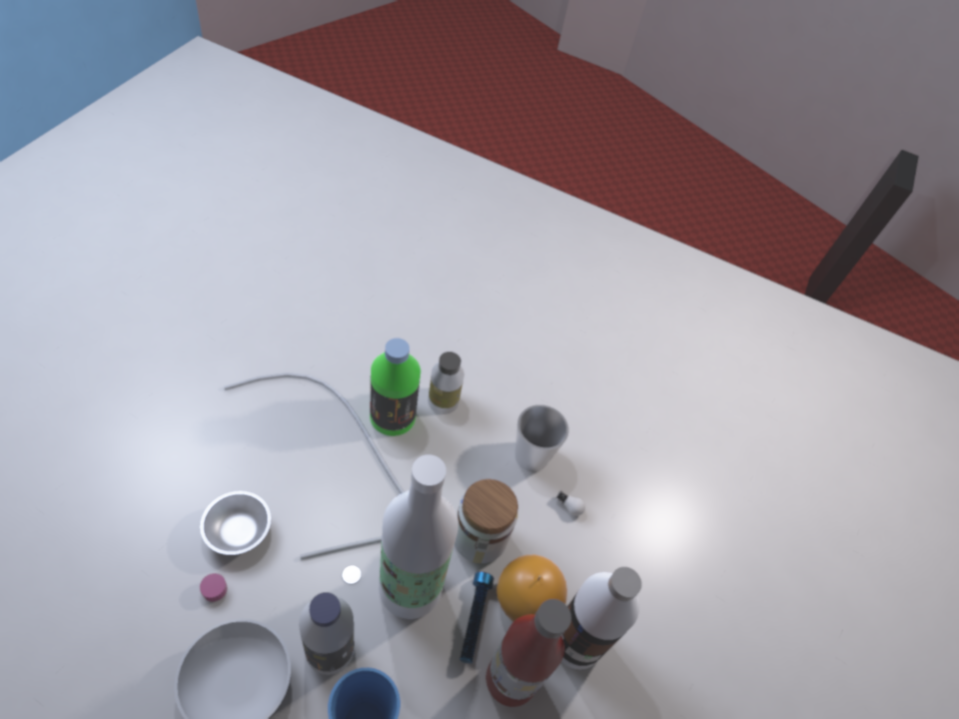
Checking: how far is the bottle at [446, 383] from my camera right now?
Answer:
approx. 97.2 cm
closest to cam between the surface at [804, 625] and the bowl at [233, 672]?
Answer:
the bowl at [233, 672]
For this image, is the camera closer to the surface at [723, 303] or not, when compared with the bolt at [476, 615]?
Answer:
no
Which is nearer to the camera, would you say: the coin at [352, 575] or the surface at [583, 18]?
Answer:
the coin at [352, 575]
What depth would a depth sensor at the camera report for the surface at [654, 636]?
Answer:
approx. 88.0 cm
please estimate depth for the surface at [620, 631]
Answer:
approx. 73.3 cm
The surface at [477, 110] or the surface at [954, 184], farther from camera?
Answer:
the surface at [477, 110]
If I drew a straight line from the coin at [352, 575] to the surface at [954, 184], how long would it be?
Answer:
approx. 257.8 cm
